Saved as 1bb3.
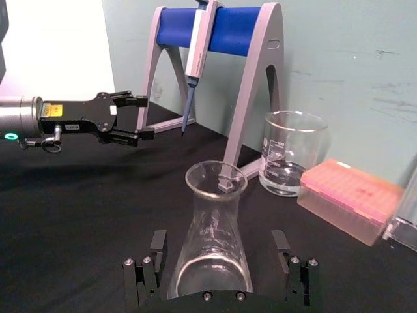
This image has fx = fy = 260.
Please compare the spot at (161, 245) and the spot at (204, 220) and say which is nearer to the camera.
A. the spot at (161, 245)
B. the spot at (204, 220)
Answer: A. the spot at (161, 245)
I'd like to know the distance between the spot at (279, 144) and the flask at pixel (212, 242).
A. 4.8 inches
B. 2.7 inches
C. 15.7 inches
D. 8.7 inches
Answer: D. 8.7 inches
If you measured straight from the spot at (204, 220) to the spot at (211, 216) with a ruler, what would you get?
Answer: 0.3 inches
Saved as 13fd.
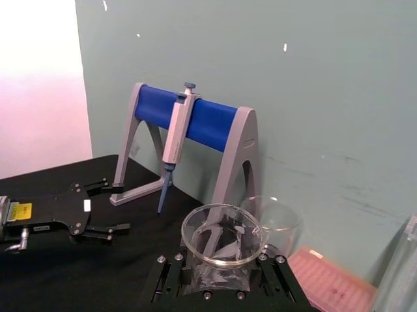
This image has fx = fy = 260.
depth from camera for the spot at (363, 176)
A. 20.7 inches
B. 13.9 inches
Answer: B. 13.9 inches
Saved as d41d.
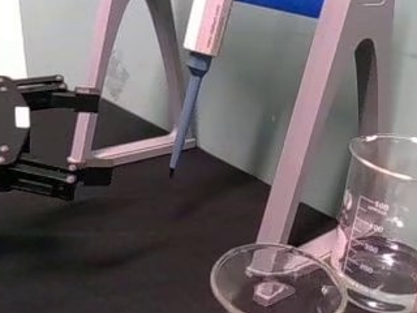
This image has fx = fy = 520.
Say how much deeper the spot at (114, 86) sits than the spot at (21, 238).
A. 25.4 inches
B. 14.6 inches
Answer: B. 14.6 inches
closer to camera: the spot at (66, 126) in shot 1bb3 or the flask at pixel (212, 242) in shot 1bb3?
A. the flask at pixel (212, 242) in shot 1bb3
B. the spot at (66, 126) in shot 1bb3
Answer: A. the flask at pixel (212, 242) in shot 1bb3
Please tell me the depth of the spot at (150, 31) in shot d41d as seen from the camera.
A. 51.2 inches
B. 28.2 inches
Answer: B. 28.2 inches
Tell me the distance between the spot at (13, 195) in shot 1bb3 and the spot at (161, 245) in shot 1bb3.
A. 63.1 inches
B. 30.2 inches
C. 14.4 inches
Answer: C. 14.4 inches
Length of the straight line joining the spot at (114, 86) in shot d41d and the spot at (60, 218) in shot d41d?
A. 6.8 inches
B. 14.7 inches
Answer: B. 14.7 inches
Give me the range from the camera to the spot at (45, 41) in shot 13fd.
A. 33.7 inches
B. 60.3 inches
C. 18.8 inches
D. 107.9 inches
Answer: A. 33.7 inches
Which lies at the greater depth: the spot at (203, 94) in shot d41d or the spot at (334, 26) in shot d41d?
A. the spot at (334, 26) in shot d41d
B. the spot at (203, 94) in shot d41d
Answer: B. the spot at (203, 94) in shot d41d
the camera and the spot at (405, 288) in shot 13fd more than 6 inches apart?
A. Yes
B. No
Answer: A. Yes
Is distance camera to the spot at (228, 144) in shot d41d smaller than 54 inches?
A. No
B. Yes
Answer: B. Yes
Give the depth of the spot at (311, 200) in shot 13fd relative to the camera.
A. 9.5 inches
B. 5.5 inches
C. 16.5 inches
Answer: C. 16.5 inches
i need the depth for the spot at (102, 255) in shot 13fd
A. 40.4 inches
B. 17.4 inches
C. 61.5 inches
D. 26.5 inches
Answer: B. 17.4 inches
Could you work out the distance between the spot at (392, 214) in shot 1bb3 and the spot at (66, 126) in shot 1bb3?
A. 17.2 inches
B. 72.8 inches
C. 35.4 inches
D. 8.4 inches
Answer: A. 17.2 inches
